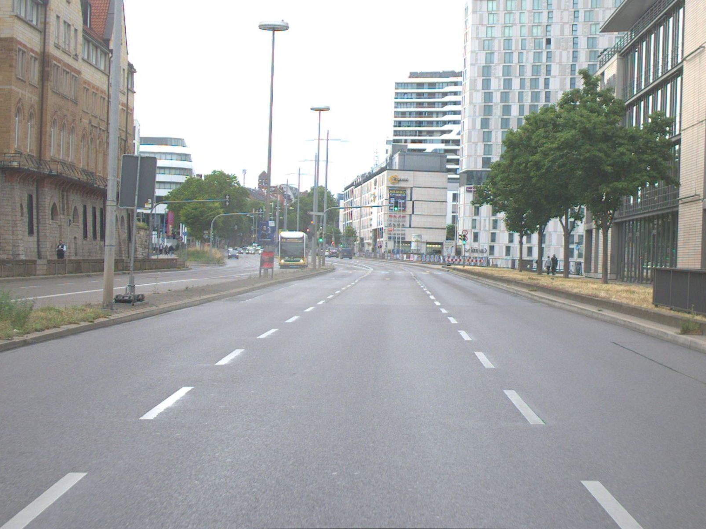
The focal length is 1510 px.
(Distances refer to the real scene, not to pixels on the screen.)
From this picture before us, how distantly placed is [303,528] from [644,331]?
20198 millimetres

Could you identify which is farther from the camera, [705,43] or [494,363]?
[705,43]

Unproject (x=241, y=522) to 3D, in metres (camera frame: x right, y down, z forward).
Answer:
(-0.61, 1.39, 8.19)

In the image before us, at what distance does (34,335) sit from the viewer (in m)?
22.6

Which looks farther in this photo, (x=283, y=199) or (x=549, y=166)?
(x=549, y=166)

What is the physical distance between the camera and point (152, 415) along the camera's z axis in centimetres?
1310

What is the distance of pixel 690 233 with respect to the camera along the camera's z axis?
78.4 metres

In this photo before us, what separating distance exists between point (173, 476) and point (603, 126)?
2152 inches

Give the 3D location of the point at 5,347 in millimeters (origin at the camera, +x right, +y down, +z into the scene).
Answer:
(-4652, 1100, 20283)

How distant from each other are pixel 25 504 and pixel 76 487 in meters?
0.73

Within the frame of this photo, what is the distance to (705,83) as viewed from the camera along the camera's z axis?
7363cm

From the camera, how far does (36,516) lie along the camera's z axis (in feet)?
27.3

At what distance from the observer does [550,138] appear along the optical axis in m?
78.3

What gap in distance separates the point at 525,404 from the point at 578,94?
6701cm

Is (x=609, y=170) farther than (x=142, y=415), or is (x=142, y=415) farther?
(x=609, y=170)

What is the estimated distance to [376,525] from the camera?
8.22 metres

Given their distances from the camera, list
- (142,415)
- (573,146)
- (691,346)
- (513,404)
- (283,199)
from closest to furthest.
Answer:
(142,415) → (513,404) → (691,346) → (573,146) → (283,199)

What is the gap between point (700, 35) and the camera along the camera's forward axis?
74.5 m

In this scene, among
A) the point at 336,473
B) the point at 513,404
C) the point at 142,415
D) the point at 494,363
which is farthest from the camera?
the point at 494,363

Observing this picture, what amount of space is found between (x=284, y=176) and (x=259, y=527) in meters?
65.1

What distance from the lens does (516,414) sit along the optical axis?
13.7 metres

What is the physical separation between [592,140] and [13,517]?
186ft

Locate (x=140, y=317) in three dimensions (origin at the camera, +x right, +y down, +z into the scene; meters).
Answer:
(-4.32, 1.06, 30.74)
